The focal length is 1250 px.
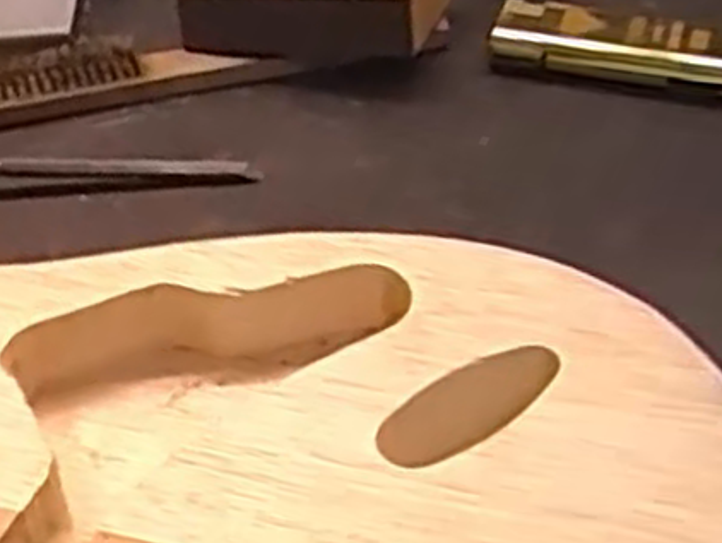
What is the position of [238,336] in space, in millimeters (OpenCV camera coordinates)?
(-38, 20, 389)

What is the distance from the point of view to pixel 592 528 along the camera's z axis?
0.31 m

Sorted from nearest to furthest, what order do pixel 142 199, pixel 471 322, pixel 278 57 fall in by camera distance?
pixel 471 322, pixel 142 199, pixel 278 57

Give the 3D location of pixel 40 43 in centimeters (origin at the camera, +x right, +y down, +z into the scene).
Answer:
(-13.3, -9.5, 51.5)

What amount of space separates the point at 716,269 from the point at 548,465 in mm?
158

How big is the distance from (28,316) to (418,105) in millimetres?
209

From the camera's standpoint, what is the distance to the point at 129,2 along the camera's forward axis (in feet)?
1.91

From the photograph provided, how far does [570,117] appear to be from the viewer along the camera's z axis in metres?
0.51

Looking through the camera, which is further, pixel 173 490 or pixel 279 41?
pixel 279 41

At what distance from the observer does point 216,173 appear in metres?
0.48

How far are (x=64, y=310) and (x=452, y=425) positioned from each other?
125 mm

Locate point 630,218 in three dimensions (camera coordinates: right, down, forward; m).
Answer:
(0.102, -0.020, 0.482)

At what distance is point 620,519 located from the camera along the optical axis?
12.33 inches

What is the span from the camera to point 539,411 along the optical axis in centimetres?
33.9

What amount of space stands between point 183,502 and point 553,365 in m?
0.11

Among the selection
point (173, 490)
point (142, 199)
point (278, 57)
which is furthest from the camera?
point (278, 57)

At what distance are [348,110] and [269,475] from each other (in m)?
0.22

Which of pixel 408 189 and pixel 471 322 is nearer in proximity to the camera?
pixel 471 322

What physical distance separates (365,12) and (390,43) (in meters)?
0.02

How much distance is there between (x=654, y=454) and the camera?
32.7 centimetres

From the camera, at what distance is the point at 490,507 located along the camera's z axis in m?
0.32

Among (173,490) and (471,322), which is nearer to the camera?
(173,490)

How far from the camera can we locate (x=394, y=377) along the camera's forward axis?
0.35m
